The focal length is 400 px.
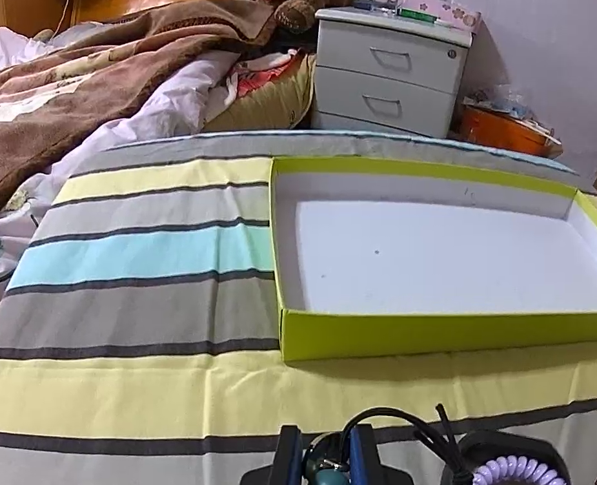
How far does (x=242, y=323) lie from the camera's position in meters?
0.199

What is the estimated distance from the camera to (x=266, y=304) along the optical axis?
209mm

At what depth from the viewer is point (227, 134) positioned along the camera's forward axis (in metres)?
0.390

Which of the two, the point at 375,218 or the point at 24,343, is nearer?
the point at 24,343

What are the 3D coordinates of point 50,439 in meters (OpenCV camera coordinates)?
(-0.118, 0.082, 0.141)

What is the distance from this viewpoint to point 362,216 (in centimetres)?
27.8

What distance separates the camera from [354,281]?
22.4cm

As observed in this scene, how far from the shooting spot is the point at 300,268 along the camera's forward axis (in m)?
0.231

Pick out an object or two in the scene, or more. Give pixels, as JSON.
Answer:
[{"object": "beaded black hair tie", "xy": [330, 482]}]

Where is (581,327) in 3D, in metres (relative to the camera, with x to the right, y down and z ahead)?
(0.166, 0.041, 0.187)

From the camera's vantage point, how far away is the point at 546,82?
1.147 meters

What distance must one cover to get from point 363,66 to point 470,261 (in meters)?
0.881

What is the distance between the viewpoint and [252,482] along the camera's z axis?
3.07 inches

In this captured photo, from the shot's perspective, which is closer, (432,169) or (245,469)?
(245,469)

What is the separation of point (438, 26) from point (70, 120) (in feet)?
3.159

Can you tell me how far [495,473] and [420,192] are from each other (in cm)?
21.9

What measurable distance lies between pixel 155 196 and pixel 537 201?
31.9 centimetres

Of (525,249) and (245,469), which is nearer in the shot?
(245,469)
